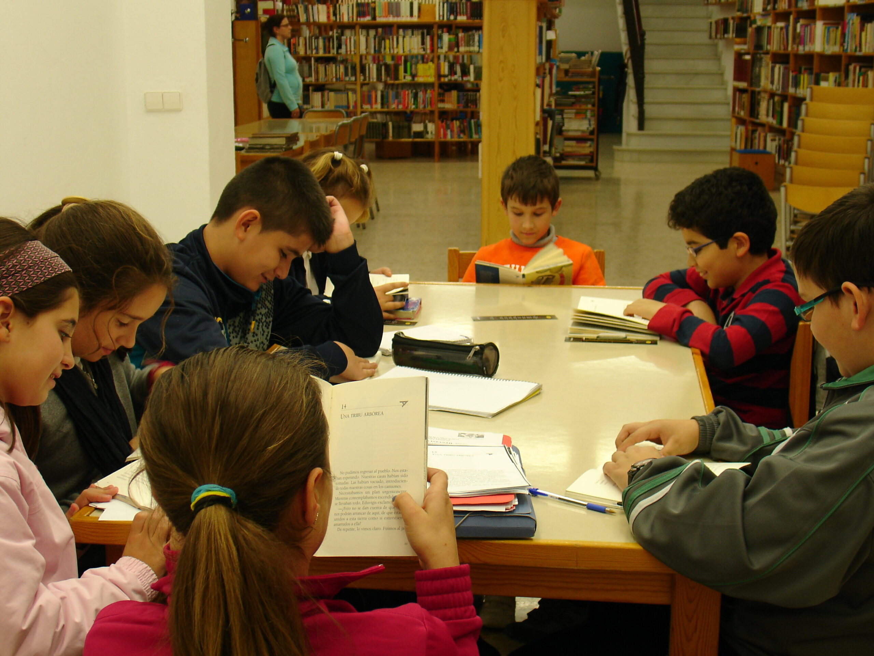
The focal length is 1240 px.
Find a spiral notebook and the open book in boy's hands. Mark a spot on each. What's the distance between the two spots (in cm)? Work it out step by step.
Spiral notebook: at (468, 391), depth ≈ 221.7 cm
Open book in boy's hands: at (531, 271), depth ≈ 311.3 cm
Offset across the image ≈ 31.2 cm
Depth offset = 311.3 − 221.7 = 89.6 cm
Straight-line distance = √(offset across the image² + depth offset²) = √(31.2² + 89.6²) = 94.9 cm
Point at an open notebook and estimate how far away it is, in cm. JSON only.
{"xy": [612, 492], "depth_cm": 181.9}
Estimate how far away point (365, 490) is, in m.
1.657
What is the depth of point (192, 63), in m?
3.934
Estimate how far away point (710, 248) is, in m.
2.626
